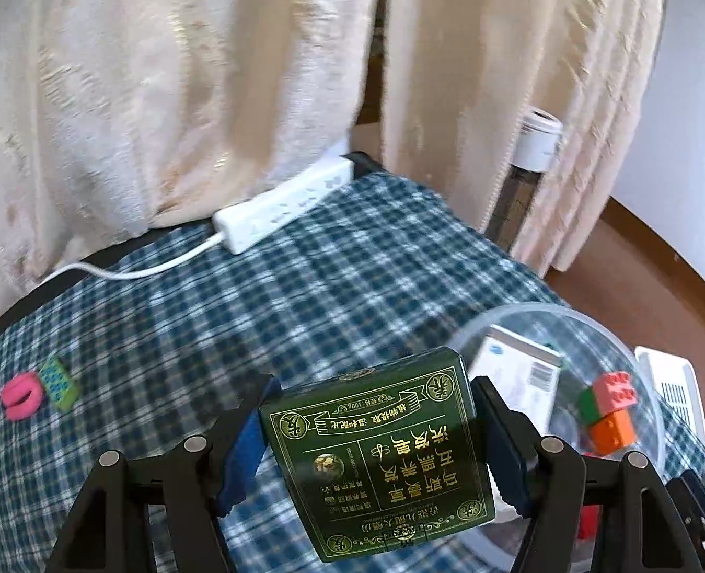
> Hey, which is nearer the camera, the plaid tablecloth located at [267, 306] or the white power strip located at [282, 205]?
the plaid tablecloth
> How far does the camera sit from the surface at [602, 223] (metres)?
1.754 m
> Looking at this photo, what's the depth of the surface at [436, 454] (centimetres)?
8.8 cm
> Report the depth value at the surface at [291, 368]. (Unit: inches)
9.7 in
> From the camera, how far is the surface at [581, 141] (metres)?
0.768 m
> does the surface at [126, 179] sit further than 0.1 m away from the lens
yes
